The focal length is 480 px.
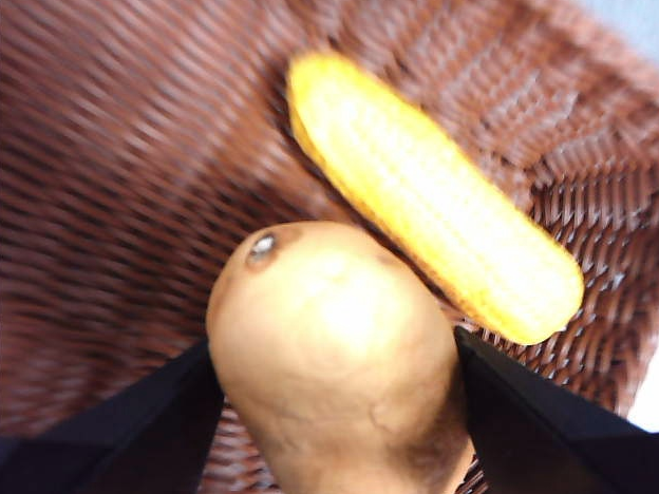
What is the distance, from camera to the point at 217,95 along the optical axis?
0.175 metres

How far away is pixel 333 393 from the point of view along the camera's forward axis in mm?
90

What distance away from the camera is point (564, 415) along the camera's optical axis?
0.084 meters

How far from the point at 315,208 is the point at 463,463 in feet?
0.356

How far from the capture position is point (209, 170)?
17.7 centimetres

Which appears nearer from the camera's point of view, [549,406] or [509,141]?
[549,406]

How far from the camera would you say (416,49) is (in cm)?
18.4

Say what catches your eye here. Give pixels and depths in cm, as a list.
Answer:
- yellow corn cob [428,241]: 16.6 cm
- potato [333,353]: 8.9 cm

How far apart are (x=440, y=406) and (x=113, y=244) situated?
125 millimetres

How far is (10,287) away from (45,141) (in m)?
0.049

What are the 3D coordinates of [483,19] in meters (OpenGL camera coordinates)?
(0.053, 0.079, -0.166)

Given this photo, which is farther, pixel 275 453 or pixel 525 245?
pixel 525 245

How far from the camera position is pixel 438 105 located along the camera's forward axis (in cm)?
19.7

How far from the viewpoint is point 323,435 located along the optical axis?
9.4 centimetres

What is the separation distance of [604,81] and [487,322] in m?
0.097

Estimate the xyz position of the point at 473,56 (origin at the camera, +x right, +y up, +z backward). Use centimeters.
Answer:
(5.5, 7.2, -18.1)

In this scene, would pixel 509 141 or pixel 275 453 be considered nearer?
pixel 275 453

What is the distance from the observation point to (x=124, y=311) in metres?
0.173
